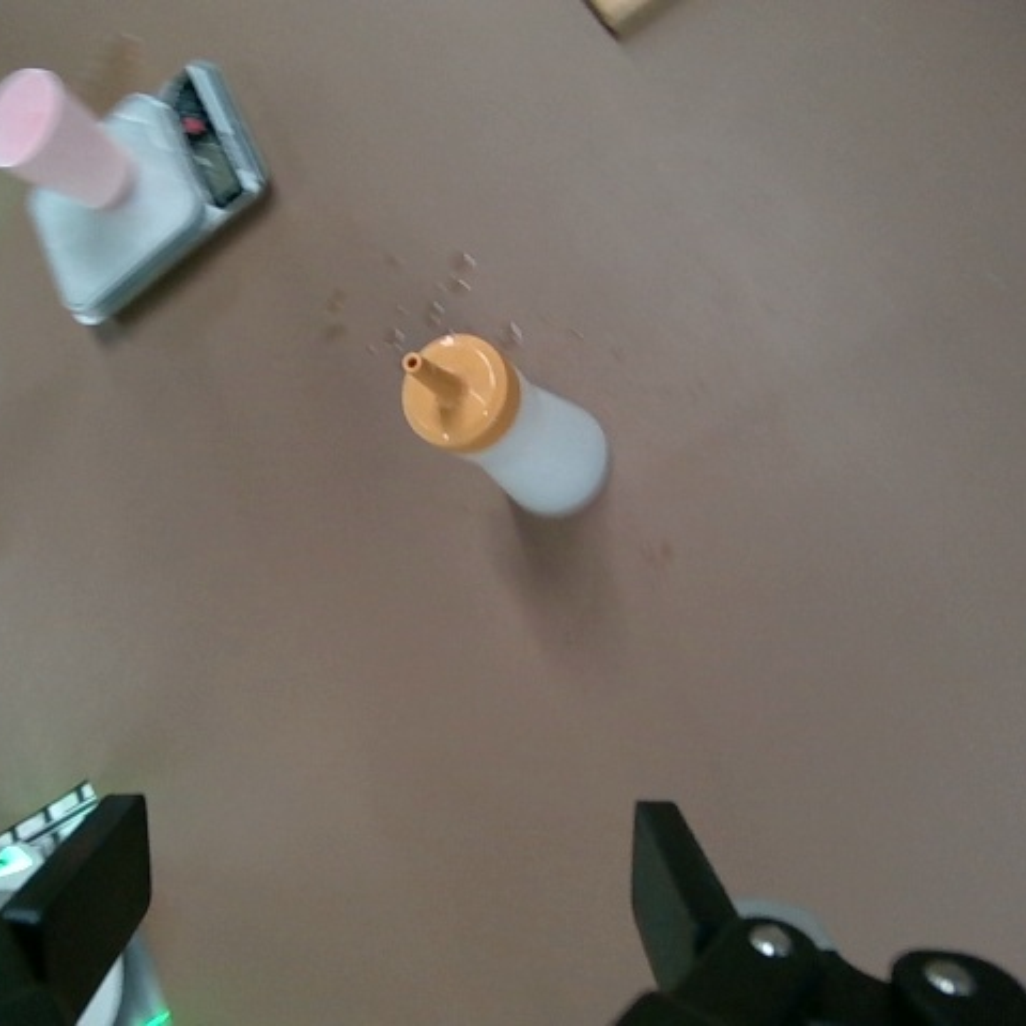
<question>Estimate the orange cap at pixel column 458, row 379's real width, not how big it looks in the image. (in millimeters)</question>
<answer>About 54 millimeters.</answer>
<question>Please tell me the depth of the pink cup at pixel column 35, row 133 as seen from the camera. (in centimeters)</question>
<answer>58.9 centimeters.</answer>
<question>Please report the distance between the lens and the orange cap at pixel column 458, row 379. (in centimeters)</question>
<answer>37.7 centimeters.</answer>
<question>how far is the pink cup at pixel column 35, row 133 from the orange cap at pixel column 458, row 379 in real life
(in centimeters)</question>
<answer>42.6 centimeters</answer>
